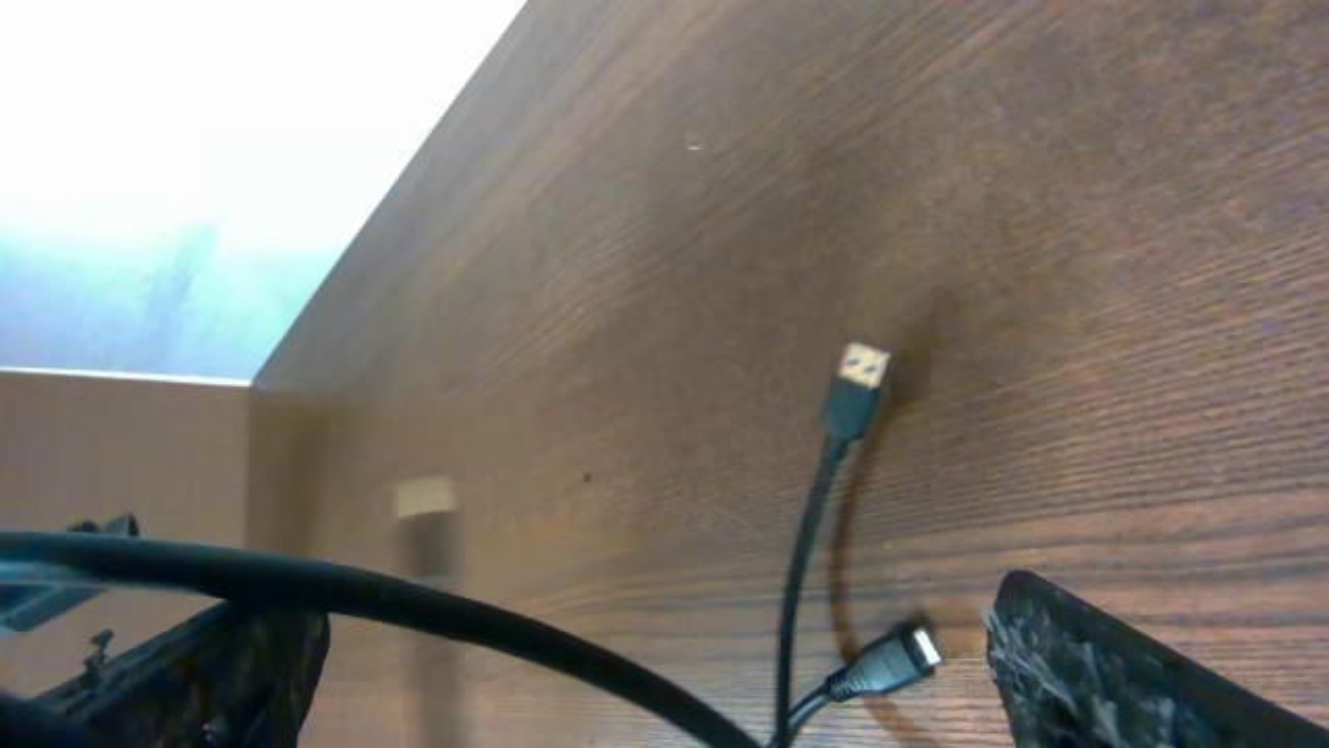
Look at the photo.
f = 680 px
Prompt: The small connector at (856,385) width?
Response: Around 1.6 centimetres, I'd say.

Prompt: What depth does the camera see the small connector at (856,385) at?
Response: The small connector at (856,385) sits about 22.7 centimetres away.

